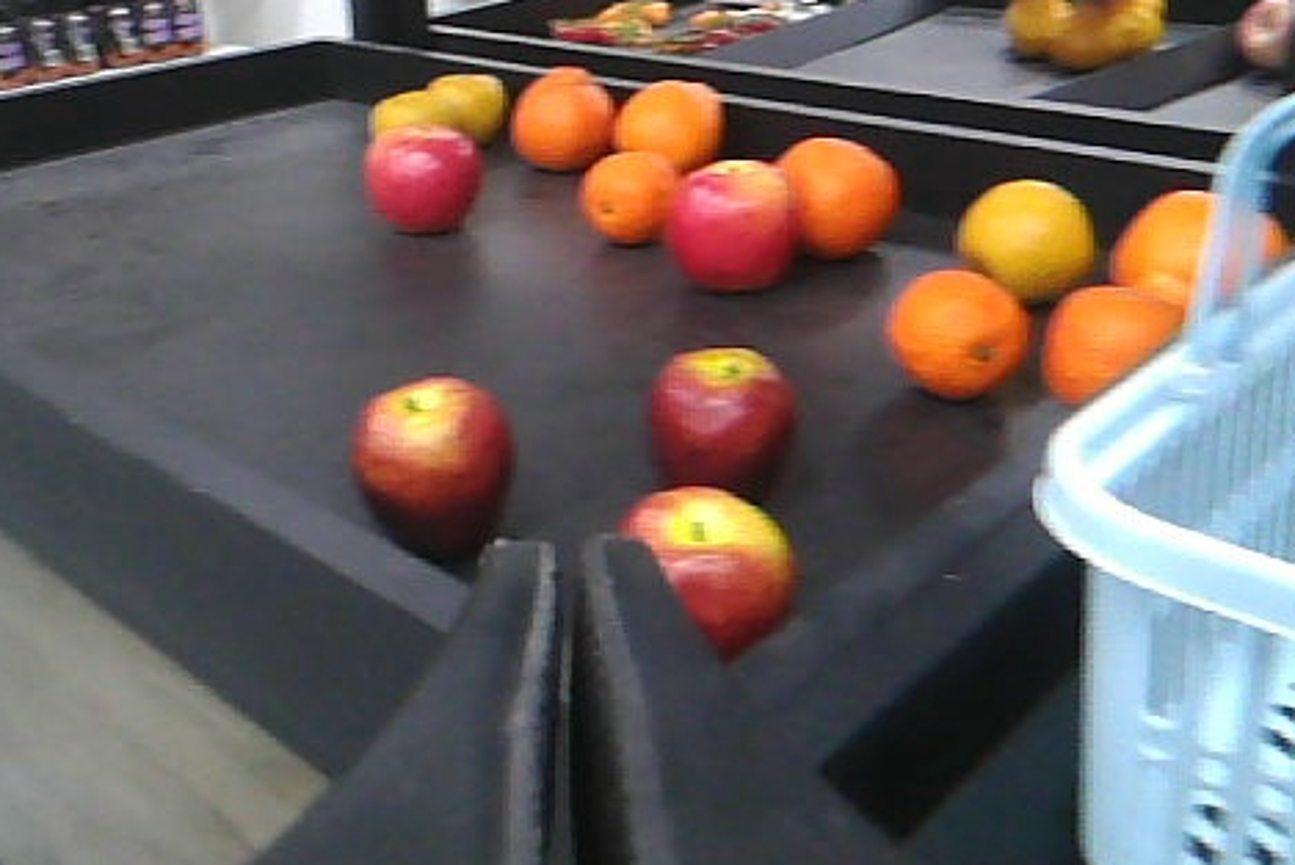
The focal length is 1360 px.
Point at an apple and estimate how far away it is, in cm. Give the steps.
Pixel: (432, 454)
Edges: (352, 468), (512, 468)
Size in the image = 512 − 352 = 160 px
Actual size ≈ 7.5 cm
Depth = focal length × actual size / size in the image = 1360 × 7.5 / 160 = 63.8 cm
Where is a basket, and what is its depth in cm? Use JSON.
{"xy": [1246, 496], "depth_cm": 52.2}
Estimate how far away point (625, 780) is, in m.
0.084
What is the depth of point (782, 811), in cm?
7.7
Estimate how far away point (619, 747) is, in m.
0.087
